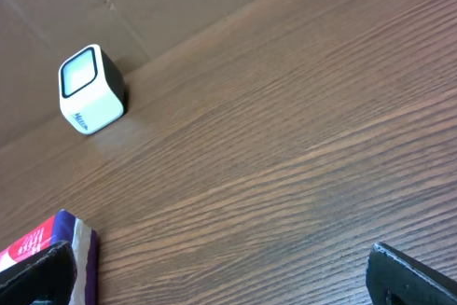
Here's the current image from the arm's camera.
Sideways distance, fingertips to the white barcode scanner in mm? Just about 194 mm to the left.
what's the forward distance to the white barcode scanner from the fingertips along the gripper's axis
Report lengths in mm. 378 mm or so.
